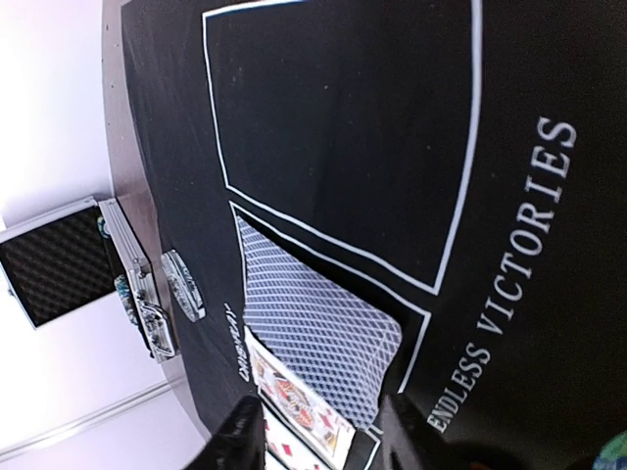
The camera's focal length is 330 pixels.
How much distance separates the camera from the spot at (481,452)?
=> 7.9 cm.
How much distance separates the camera from the spot at (363,401)?
=> 11.5 cm.
How much distance separates the camera from the spot at (54,55)?
=> 32.7 cm.
How much distance separates the camera from the spot at (259,76)?
=> 9.9 cm.
How much distance separates the camera from the spot at (228,326)?
=> 20.9 cm.
How much distance separates the camera from the spot at (260,263)?
=> 13.8 cm.
Range to the spot at (347,25)?
=> Depth: 7.0 cm.
I'm wondering how far the spot at (54,55) is from the spot at (481,452).
=> Just about 59.6 cm.
